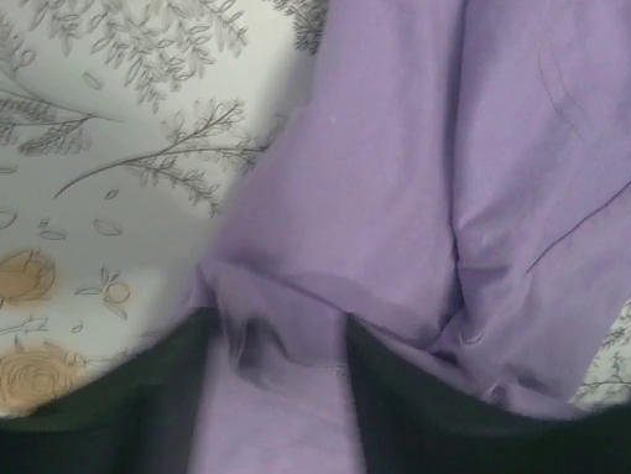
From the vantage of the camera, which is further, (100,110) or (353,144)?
(353,144)

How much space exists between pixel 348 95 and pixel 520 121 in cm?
7.8

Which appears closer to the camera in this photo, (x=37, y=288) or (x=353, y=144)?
(x=37, y=288)

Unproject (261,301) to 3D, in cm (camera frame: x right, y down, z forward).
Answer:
(-2.0, 2.4, 17.6)

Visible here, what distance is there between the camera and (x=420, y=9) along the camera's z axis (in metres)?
0.171

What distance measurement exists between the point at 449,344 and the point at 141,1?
0.580ft

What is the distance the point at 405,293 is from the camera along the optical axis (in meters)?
0.203

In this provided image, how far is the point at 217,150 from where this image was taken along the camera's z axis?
0.158 m

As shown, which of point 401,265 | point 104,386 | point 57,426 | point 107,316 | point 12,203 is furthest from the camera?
point 401,265

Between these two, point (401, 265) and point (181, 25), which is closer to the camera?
point (181, 25)

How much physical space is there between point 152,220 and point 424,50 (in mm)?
111

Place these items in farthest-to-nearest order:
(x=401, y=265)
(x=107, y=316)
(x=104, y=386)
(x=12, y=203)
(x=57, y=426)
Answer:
1. (x=401, y=265)
2. (x=107, y=316)
3. (x=12, y=203)
4. (x=104, y=386)
5. (x=57, y=426)

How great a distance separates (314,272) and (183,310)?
0.165ft

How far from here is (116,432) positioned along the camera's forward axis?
0.064 metres

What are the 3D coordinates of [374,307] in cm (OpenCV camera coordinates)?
(2.4, 2.9, 20.1)

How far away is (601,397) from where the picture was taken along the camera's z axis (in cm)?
30.7

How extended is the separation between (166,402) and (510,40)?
0.563 feet

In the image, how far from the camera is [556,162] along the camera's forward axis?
205mm

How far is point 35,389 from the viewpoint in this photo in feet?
0.521

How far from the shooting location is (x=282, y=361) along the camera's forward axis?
0.189m

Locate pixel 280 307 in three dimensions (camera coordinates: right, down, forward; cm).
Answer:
(-1.3, 2.6, 18.0)

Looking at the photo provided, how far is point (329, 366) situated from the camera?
20.1cm

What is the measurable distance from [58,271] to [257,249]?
66 mm
